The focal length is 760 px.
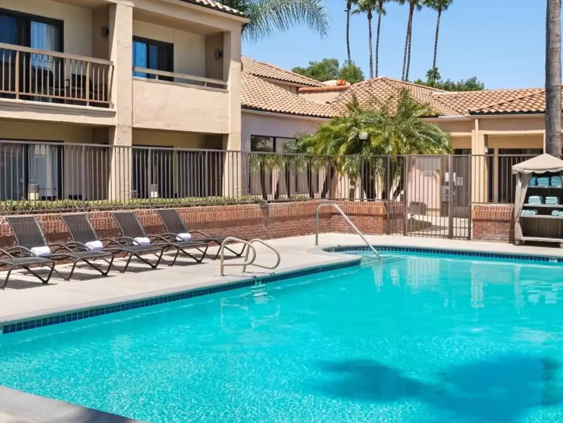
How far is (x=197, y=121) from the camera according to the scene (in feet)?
75.2

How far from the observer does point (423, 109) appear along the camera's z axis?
2346cm

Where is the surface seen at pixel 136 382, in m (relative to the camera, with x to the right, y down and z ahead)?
(-1.49, 1.76, 8.24)

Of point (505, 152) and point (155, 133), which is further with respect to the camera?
point (505, 152)

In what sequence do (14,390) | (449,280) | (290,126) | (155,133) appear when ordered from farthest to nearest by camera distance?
(290,126)
(155,133)
(449,280)
(14,390)

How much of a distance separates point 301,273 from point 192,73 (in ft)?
38.6

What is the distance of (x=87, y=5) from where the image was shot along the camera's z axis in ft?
68.6

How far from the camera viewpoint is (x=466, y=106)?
1291 inches

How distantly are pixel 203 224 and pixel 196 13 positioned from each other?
7.66 meters

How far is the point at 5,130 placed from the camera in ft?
63.9

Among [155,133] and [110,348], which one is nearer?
[110,348]

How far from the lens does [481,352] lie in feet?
31.2

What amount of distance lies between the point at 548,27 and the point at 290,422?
16.3 metres

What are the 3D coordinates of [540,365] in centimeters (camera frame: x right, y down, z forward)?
(305, 181, 890)

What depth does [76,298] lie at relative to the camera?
1150cm

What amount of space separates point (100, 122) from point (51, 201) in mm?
4058

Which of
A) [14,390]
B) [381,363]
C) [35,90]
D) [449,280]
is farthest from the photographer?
[35,90]

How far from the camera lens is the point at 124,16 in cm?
2064

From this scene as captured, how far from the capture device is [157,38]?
929 inches

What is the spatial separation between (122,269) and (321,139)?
10.7 meters

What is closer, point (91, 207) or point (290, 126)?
point (91, 207)

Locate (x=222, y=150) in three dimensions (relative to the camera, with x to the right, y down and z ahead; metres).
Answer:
(-1.47, -1.53, 19.24)

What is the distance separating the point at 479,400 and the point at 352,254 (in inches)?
401
